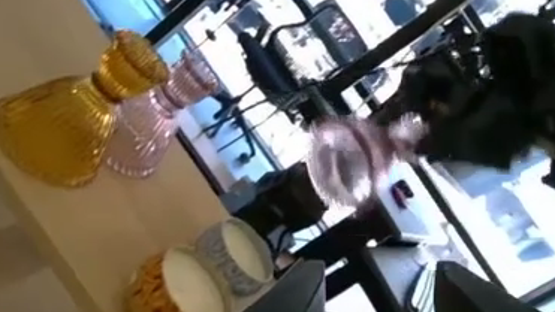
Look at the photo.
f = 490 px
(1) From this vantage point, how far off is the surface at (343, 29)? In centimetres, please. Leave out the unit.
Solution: 324.2
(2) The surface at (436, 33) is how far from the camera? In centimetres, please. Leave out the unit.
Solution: 114.2
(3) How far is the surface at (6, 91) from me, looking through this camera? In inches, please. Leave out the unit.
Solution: 12.9
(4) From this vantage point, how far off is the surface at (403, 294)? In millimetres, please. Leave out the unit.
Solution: 1025
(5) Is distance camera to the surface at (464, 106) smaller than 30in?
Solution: yes
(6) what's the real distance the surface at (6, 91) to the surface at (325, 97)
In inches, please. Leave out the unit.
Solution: 37.6
